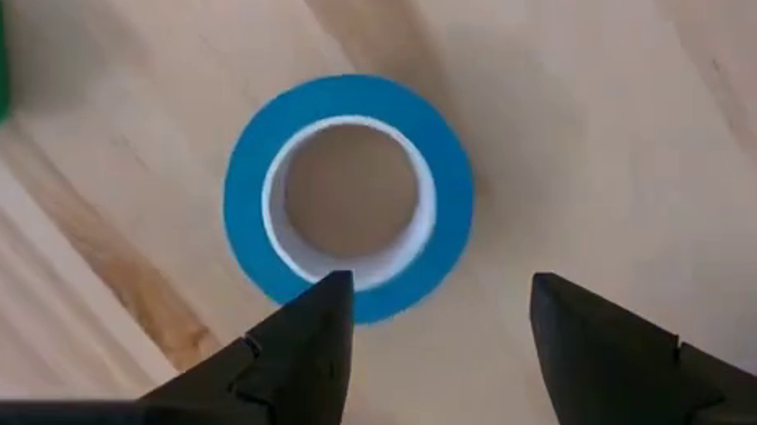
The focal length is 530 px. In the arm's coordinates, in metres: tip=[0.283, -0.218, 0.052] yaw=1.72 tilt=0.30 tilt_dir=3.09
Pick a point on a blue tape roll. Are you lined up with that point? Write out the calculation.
Blue tape roll: pixel (402, 272)
Where the gripper would land: (430, 284)
Error right in the picture ≈ -0.007 m
Error up in the picture ≈ 0.003 m
Picture right, in the arm's axes = (cos(yaw), sin(yaw)) = (cos(1.72), sin(1.72)) = (-0.149, 0.989)
Picture up, in the arm's axes = (-sin(yaw), cos(yaw)) = (-0.989, -0.149)
Move = error right × picture right + error up × picture up = -0.007 × (-0.149, 0.989) + 0.003 × (-0.989, -0.149) = (-0.002, -0.007) m
Goal = tip + move = (0.283, -0.218) + (-0.002, -0.007) = (0.281, -0.225) m
Distance to move = √((-0.002)² + (-0.007)²) = 0.007 m
Lined up (within 0.02 m)? 0.007 < 0.02, so yes
